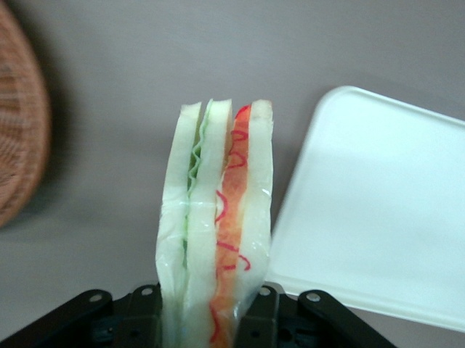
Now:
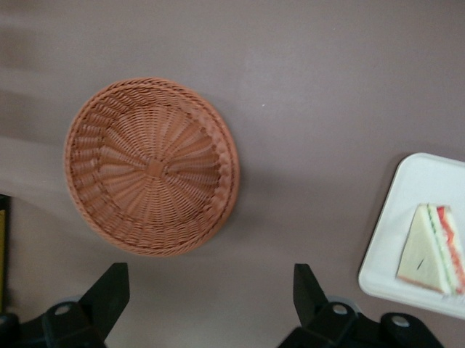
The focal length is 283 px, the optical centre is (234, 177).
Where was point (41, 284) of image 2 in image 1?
out of view
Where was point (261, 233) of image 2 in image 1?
[122, 208]
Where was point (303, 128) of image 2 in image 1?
[176, 40]
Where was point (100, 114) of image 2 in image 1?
out of view
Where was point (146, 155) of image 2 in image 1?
out of view
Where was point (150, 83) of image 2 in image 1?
out of view
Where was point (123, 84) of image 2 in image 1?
out of view
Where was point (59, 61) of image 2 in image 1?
out of view
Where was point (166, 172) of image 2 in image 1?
out of view
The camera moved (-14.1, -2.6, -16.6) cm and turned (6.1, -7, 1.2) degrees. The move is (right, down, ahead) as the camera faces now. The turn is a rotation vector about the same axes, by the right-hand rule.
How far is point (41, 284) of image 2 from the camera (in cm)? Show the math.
In image 1: out of view, so can't triangulate
Depth ≈ 57.9 cm
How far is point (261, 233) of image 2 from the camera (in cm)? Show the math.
In image 1: (122, 208)
Lens distortion: small
Without the rotation = (122, 208) rotated by (-6.1, 7, -1.2) degrees = (160, 239)
Disparity in x = 160 - 261 = -101 px
Pixels from centre = 160 - 234 = -74 px
Depth = (focal length × move right - pixels from centre × move ahead) / disparity = (283 × (-14.1) - (-74) × (-16.6)) / (-101) = (-3990.3 - 1228.4) / (-101) = -5218.7 / (-101) = 51.7 cm
